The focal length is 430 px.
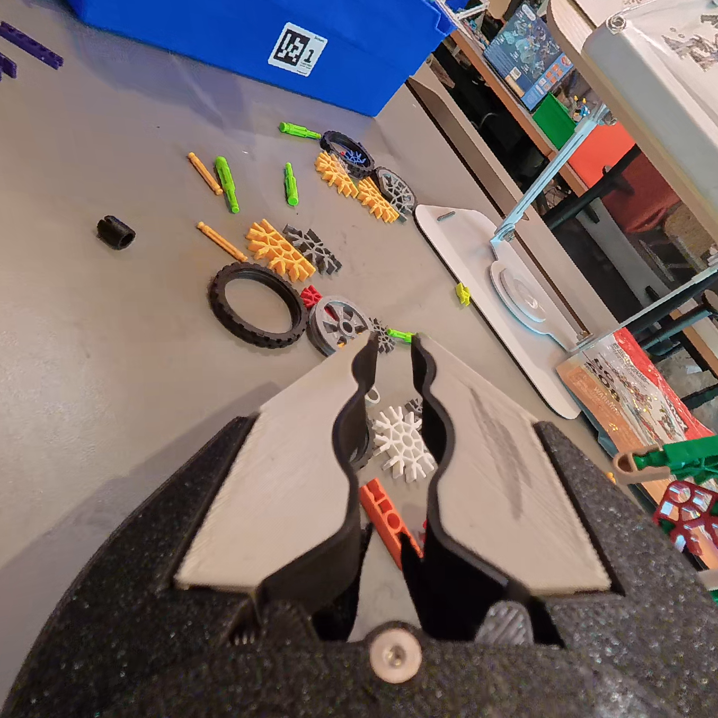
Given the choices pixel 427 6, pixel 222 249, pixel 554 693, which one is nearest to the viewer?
pixel 554 693

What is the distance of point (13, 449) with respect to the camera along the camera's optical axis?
0.408 ft

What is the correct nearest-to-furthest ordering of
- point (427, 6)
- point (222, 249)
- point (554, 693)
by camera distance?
point (554, 693) < point (222, 249) < point (427, 6)

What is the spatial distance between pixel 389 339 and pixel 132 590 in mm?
194

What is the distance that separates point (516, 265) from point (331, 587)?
43.4 cm

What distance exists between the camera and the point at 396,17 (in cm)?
33.3

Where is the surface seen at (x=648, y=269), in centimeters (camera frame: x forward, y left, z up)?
(124.5, -89.5, 27.3)

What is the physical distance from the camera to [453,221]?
0.41 m

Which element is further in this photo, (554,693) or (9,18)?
(9,18)

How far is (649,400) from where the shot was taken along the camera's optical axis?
46.6 cm

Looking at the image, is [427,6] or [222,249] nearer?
[222,249]

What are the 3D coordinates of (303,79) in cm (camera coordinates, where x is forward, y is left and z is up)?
(34.8, 3.9, 21.4)

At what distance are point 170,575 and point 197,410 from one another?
100mm

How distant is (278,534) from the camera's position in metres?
0.07

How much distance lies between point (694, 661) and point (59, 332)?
0.18m

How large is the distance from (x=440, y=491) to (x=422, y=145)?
1.614ft

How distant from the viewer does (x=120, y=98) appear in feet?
0.77

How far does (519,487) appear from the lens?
0.248 feet

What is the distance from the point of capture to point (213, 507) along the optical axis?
3.00 inches

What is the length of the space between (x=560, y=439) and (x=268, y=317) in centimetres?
15.1

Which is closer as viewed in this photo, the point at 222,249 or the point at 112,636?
the point at 112,636

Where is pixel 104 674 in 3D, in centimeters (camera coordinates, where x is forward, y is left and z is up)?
(5.4, 3.1, -3.9)

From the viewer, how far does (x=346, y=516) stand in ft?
0.24
